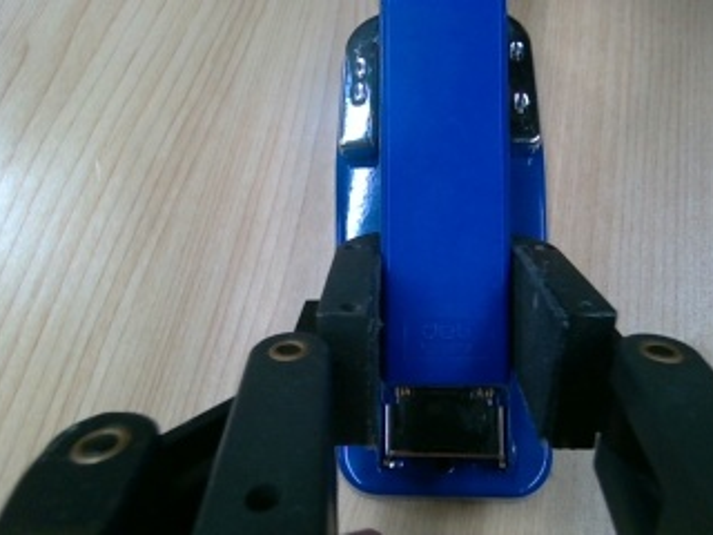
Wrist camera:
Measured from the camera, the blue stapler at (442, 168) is 9 cm away.
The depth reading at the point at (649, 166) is 13 cm.
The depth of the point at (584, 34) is 15 cm.
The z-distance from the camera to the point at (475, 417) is 9 cm.
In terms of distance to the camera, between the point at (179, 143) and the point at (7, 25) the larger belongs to the point at (7, 25).
